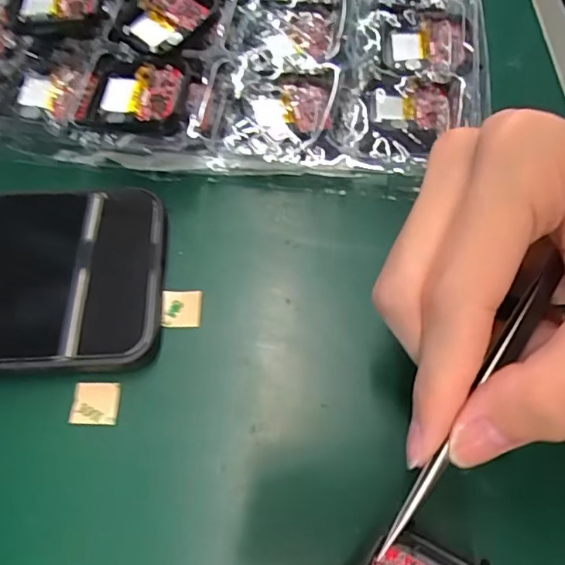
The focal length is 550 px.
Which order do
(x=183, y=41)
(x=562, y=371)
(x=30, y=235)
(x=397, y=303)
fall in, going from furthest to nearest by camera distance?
(x=183, y=41)
(x=30, y=235)
(x=397, y=303)
(x=562, y=371)

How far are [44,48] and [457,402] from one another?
9.33 inches

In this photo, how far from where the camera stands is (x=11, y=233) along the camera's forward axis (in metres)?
0.225

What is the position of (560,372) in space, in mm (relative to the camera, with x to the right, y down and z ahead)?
(70, 23, 138)

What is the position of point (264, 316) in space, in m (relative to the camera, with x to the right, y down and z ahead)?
(-0.007, 0.014, 0.217)

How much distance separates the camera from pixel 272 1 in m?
0.275

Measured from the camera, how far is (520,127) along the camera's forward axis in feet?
0.497

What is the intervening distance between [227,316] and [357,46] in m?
0.140

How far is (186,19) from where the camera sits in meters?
0.258

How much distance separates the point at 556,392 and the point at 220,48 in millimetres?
195

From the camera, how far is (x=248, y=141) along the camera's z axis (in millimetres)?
232

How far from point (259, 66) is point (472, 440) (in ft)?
0.606

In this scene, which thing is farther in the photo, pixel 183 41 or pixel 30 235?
pixel 183 41

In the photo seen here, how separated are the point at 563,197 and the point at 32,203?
7.79 inches

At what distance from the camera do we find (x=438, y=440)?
156 millimetres

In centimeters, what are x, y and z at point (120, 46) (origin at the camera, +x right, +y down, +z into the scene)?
(-7.3, -10.7, 24.9)

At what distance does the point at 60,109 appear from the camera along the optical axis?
0.249 metres

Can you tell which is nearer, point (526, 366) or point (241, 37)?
point (526, 366)

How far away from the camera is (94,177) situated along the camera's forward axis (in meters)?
0.232

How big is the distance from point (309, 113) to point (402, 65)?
0.051 metres

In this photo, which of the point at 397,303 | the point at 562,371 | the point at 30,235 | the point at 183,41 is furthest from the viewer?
the point at 183,41

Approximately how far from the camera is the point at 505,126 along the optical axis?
152mm
